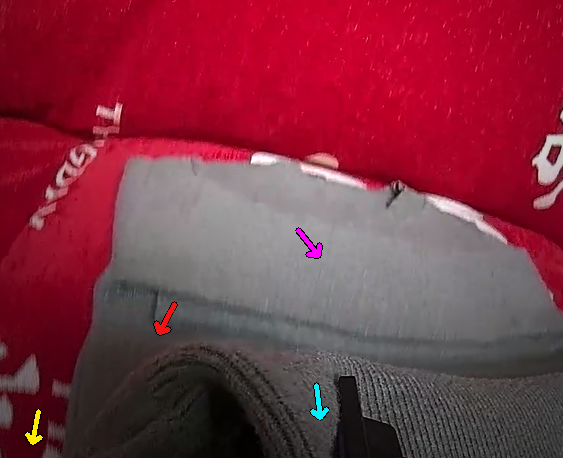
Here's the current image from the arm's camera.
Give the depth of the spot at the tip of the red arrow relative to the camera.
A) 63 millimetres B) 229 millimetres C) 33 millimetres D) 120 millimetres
B
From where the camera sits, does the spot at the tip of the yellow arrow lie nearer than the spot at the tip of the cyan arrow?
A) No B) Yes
A
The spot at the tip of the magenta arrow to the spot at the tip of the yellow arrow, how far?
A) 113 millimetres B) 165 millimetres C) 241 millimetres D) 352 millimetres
C
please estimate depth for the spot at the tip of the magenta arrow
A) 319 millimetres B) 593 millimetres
A
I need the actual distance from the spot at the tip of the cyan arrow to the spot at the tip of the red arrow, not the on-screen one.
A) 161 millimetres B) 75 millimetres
A
